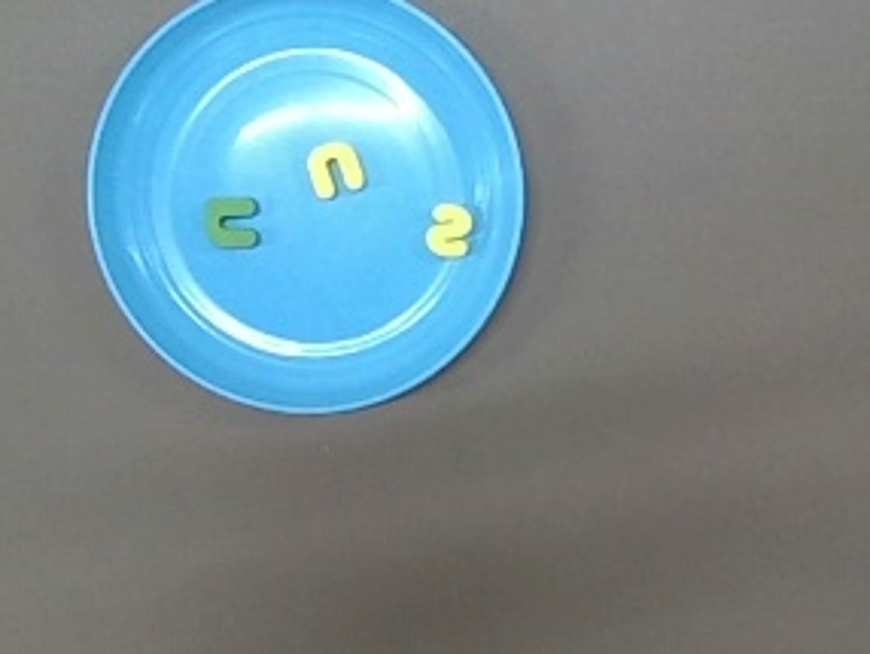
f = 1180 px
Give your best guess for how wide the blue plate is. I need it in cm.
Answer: 19.9
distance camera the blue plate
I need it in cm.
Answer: 55.3
